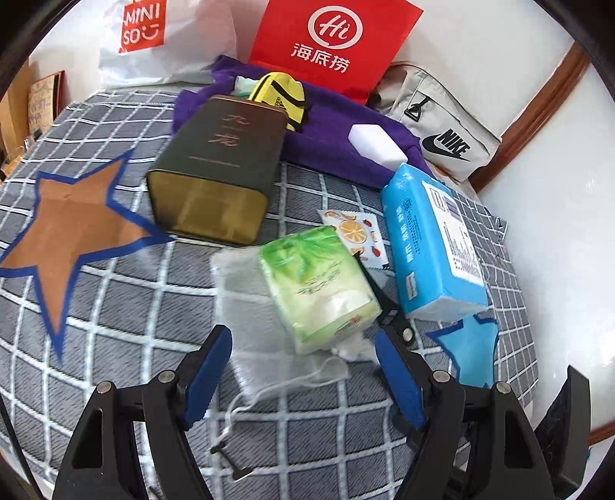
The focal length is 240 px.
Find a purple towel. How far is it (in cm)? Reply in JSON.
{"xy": [323, 148], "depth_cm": 22.1}
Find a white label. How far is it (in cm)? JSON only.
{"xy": [464, 264], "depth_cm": 17.9}
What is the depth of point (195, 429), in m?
0.104
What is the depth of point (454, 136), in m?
0.362
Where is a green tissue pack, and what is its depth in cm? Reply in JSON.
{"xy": [321, 292], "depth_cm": 14.1}
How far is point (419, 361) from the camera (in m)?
0.079
